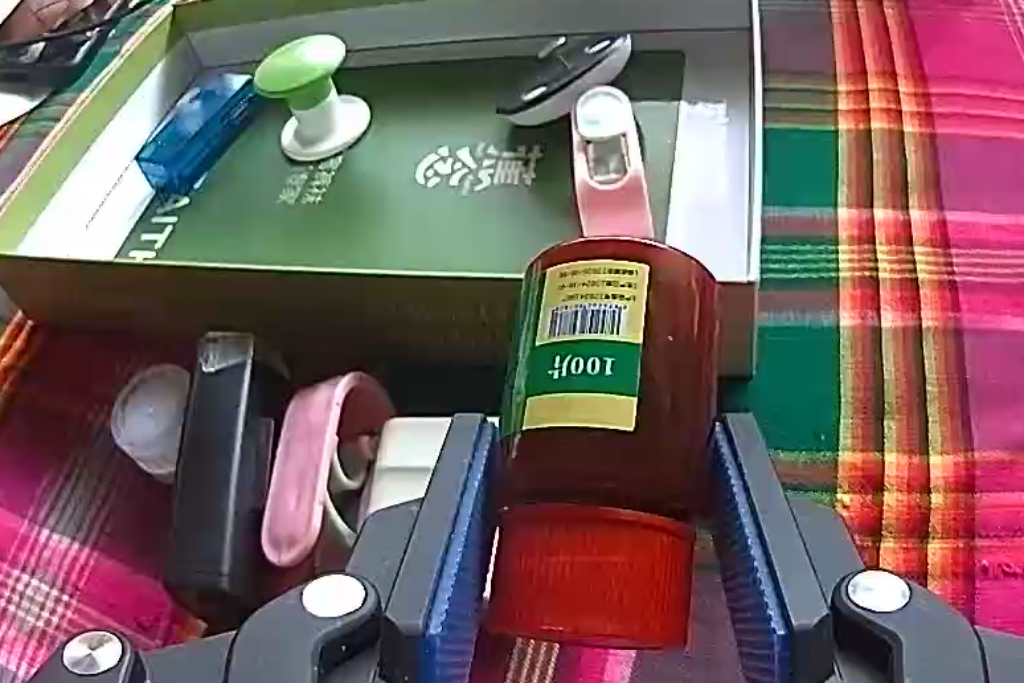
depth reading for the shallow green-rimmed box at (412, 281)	0.177 m
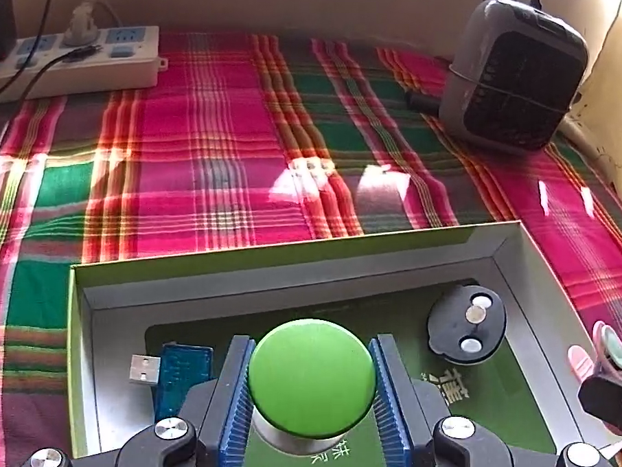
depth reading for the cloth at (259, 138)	0.292 m
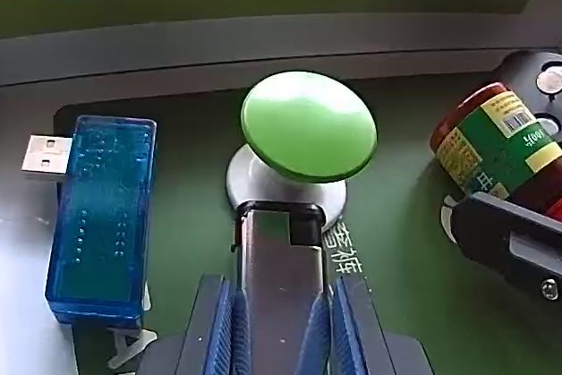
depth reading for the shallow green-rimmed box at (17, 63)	0.152 m
